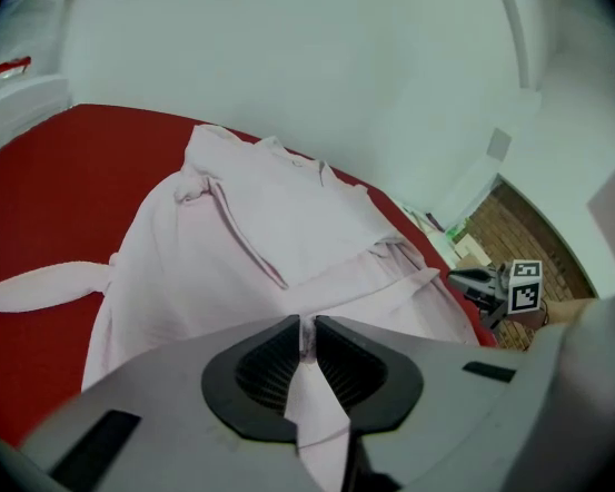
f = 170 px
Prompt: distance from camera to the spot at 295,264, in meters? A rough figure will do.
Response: 0.16 m

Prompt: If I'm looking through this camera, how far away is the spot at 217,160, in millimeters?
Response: 191 mm

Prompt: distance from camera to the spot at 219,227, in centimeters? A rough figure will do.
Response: 14 cm

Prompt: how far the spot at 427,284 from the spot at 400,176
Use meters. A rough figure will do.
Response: 0.66 m

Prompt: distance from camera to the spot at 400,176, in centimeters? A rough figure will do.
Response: 73 cm

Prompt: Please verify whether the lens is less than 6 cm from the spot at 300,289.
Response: no

